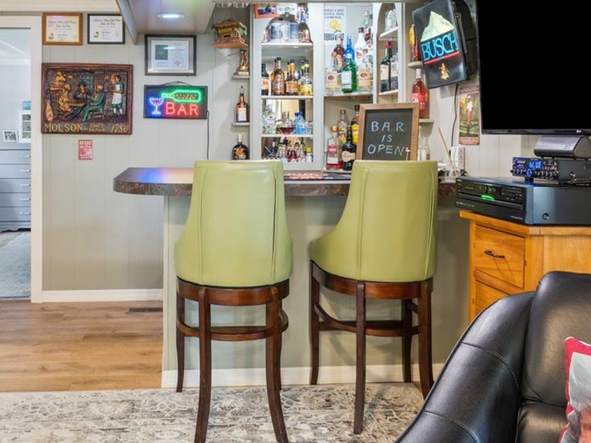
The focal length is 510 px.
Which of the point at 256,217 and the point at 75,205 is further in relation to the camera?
the point at 75,205

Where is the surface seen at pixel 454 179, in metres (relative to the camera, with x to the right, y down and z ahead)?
(0.74, -0.22, 2.65)

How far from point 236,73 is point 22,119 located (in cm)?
482

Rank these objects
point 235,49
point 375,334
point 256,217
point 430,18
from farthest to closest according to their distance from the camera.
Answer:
point 235,49
point 430,18
point 375,334
point 256,217

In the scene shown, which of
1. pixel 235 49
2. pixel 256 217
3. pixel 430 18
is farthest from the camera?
pixel 235 49

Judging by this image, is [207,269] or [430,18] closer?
[207,269]

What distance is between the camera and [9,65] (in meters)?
7.19

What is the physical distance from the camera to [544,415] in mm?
1339

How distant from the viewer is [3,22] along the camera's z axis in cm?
372

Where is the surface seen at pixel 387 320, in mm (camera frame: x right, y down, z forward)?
(427, 475, 2762)

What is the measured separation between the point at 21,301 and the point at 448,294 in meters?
3.21

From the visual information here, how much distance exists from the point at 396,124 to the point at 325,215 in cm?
74

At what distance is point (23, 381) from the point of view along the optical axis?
2610mm

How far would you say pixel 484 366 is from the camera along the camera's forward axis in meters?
1.33

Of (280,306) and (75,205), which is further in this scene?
(75,205)

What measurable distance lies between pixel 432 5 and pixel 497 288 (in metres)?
1.70

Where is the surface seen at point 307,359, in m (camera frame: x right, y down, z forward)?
(0.03, 0.70, 2.82)

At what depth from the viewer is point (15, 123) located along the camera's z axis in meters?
7.32

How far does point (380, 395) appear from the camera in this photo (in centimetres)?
276

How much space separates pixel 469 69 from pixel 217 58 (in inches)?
77.7

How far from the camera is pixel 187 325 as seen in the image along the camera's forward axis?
2.31 m

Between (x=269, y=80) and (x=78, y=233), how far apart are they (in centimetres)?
198

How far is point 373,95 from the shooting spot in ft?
12.6
